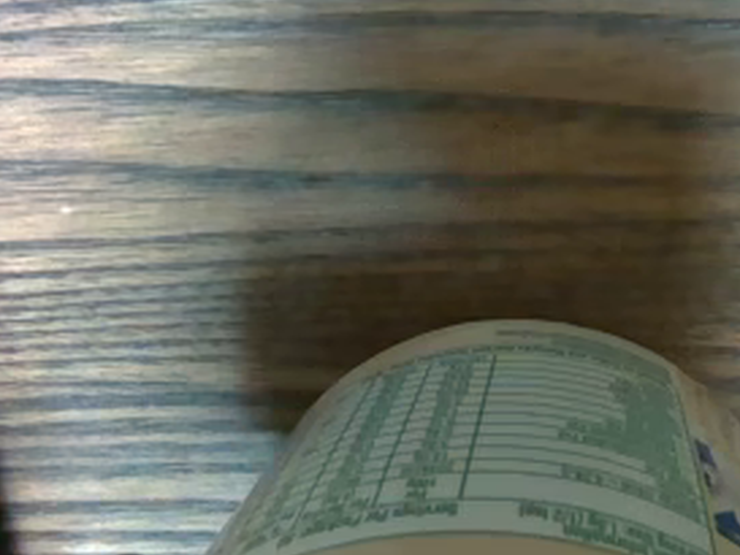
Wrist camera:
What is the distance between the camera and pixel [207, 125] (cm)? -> The camera is 11.0 centimeters from pixel [207, 125].
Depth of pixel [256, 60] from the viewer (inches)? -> About 4.2 inches from the camera.
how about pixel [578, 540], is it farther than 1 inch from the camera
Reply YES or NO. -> YES
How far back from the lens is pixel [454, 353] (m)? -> Roughly 0.100 meters from the viewpoint.
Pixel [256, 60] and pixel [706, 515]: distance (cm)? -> Roughly 7.1 centimeters.
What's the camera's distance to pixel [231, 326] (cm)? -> Looks like 11.7 centimeters.
